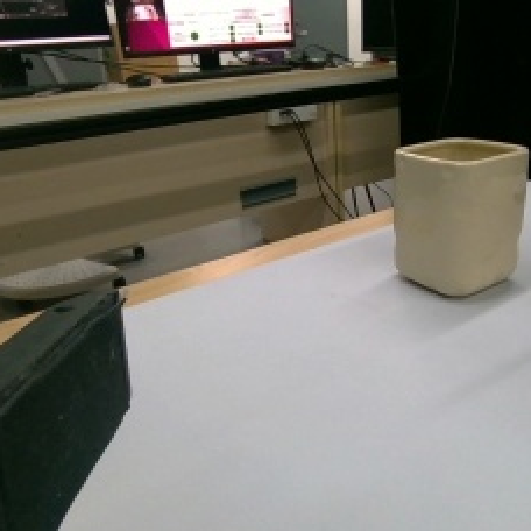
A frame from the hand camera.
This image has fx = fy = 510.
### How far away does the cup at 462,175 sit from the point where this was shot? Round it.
The camera is 35 cm from the cup at 462,175.

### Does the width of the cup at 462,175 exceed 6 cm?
yes

